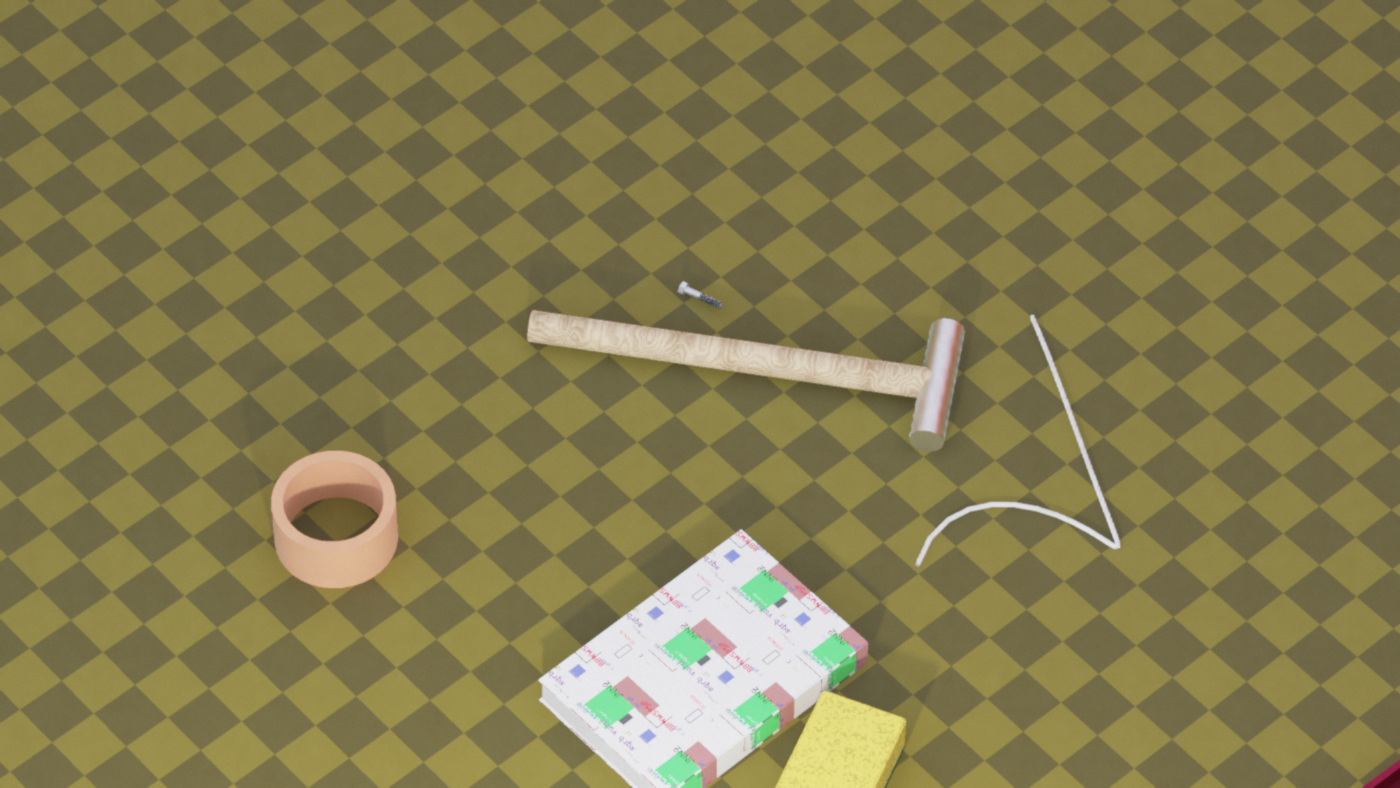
[request] What depth would a depth sensor at the camera report for the bolt seen at (698, 295)?
Options: 2.28 m | 4.42 m
[reply] 4.42 m
[request] How far is the surface at (283, 514) from me, looking through this camera?
Options: 2.14 m | 4.24 m
[reply] 4.24 m
[request] Measure the hammer seen at (781, 362) to the bolt seen at (698, 295), straight line.
Options: 0.10 m | 0.20 m | 0.39 m
[reply] 0.10 m
[request] Q: distance between the surface at (1320, 447) and the surface at (631, 715)?
Options: 1.97 m | 0.33 m | 0.59 m | 1.08 m
[reply] 0.59 m
[request] Depth estimate for the hammer seen at (781, 362), please.
Options: 6.30 m | 4.36 m
[reply] 4.36 m
[request] Please tell me the depth of the surface at (767, 707) as seen from the camera.
Options: 12.07 m | 7.09 m | 4.16 m | 20.57 m
[reply] 4.16 m
[request] distance from camera to the surface at (1268, 33)?
Options: 16.07 m | 30.07 m | 4.59 m | 8.59 m
[reply] 4.59 m
